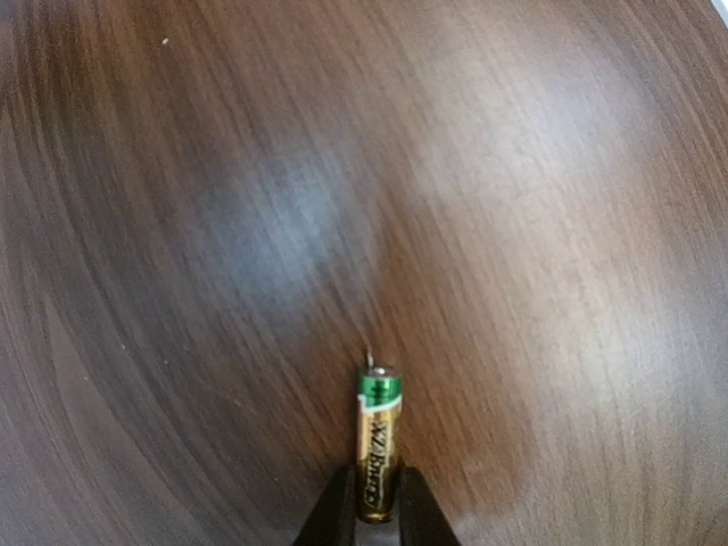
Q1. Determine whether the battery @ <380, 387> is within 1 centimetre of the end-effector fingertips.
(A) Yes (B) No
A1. B

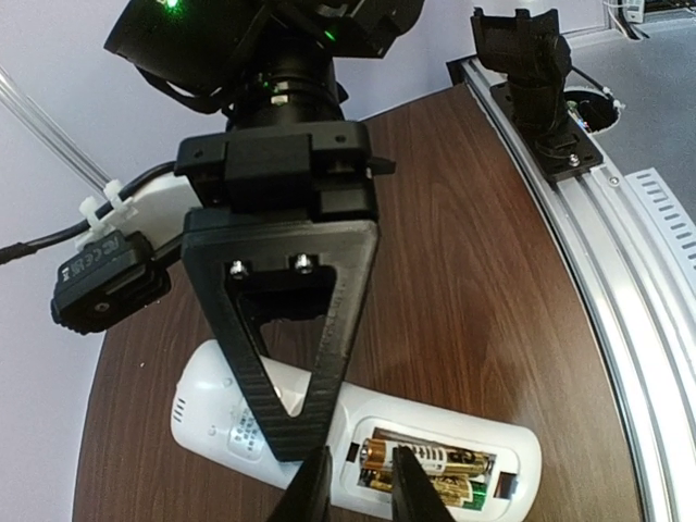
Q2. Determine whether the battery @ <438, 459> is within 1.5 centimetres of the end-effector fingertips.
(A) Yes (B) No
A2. B

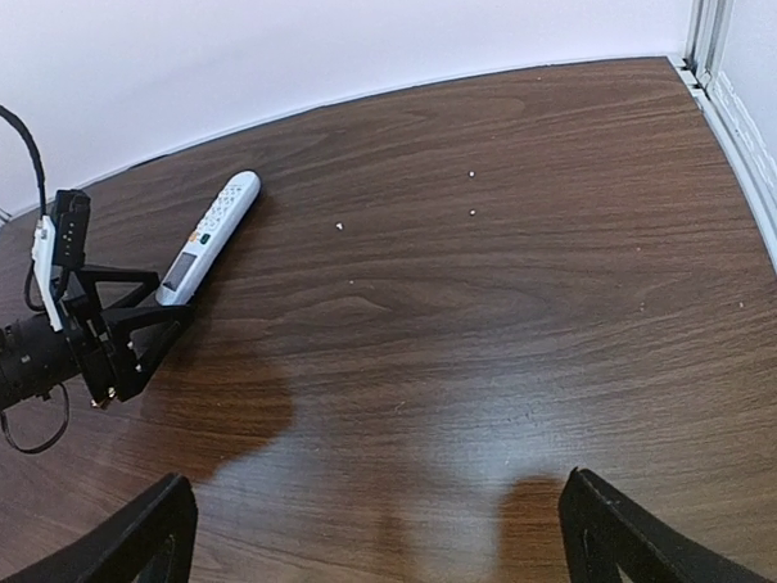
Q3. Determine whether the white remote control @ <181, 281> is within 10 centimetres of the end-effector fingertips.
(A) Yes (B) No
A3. B

